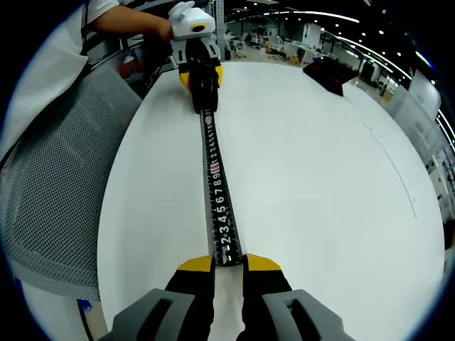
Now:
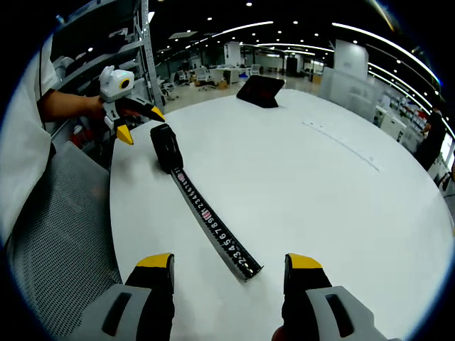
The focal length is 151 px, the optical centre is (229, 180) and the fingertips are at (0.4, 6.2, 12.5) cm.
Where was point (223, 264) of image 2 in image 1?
[204, 234]
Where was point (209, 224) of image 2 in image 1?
[212, 179]
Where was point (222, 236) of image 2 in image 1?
[219, 200]
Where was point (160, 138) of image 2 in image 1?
[199, 74]
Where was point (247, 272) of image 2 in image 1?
[222, 258]
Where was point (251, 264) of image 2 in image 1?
[233, 250]
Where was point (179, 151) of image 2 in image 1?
[216, 93]
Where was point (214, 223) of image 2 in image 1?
[218, 180]
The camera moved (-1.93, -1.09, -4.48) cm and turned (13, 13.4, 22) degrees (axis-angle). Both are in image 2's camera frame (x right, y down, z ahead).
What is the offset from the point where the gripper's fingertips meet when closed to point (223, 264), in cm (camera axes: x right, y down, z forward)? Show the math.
In image 1: (204, 234)
Lens distortion: too large to triangulate
Estimated depth: about 16.3 cm
Right of the camera: about -0.7 cm
Down from the camera: about 10.3 cm
Offset = (right, down, depth) - fingertips = (-0.7, 10.3, 16.3) - (0.4, 6.2, 12.5) = (-1.1, 4.1, 3.8) cm
Would closing now pinch that exact spot? no
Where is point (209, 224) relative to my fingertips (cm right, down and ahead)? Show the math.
In image 1: (212, 179)
Lens distortion: small
Without the rotation = (212, 179) rotated by (-13, -13.4, -22) degrees = (182, 228)
Shift in x = 182 - 209 = -27 px
Pixels from centre = 182 - 229 = -47 px
Depth = (focal length * move right - pixels from centre * move ahead) / shift = (151 * (-1.93) - (-47) * (-4.48)) / (-27) = (-291.43 - 210.56) / (-27) = -501.99 / (-27) = 18.6 cm
Right of the camera: about -2.5 cm
Down from the camera: about 5.6 cm
Offset = (right, down, depth) - fingertips = (-2.5, 5.6, 18.6) - (0.4, 6.2, 12.5) = (-2.9, -0.6, 6.1) cm
Would closing now pinch that exact spot? no
